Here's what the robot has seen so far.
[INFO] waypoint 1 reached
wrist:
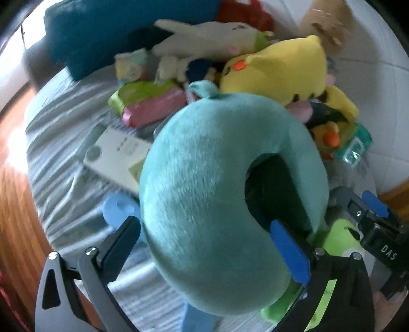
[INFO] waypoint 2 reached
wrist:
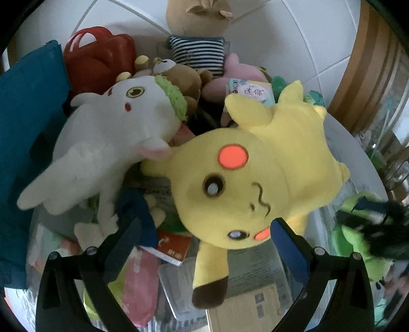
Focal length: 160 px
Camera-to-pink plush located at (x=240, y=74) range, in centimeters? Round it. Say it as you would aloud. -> Thirty-two centimetres
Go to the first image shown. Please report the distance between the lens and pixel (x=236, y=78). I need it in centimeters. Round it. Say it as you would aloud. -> Twenty-two centimetres
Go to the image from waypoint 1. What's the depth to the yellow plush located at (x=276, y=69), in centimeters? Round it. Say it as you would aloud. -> Eighteen centimetres
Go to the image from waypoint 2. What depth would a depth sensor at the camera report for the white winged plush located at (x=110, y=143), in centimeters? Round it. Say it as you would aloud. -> Fourteen centimetres
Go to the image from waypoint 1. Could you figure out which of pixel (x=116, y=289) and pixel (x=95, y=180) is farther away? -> Pixel (x=95, y=180)
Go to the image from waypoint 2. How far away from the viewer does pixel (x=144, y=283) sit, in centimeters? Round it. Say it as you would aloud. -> Seventeen centimetres
